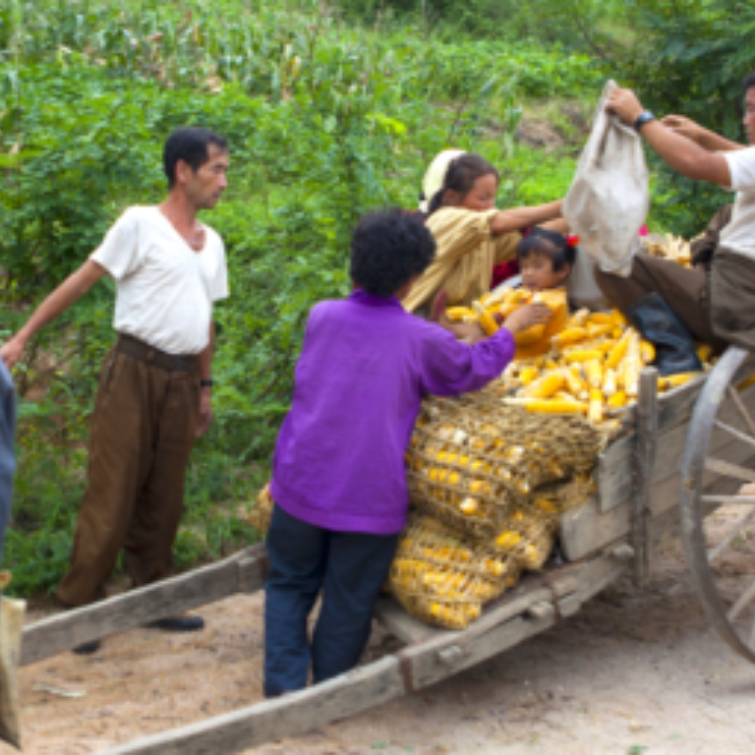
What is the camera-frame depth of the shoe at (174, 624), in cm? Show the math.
Edges: (145, 626), (204, 622)
True size parallel to the image plane: about 26.4 cm
Size in the image = sqrt((204 - 145)^2 + (626 - 622)^2) = 59 px
Focal length: about 1080 px
Depth = focal length * true size / size in the image = 1080 * 26.4 / 59 = 483.3 cm
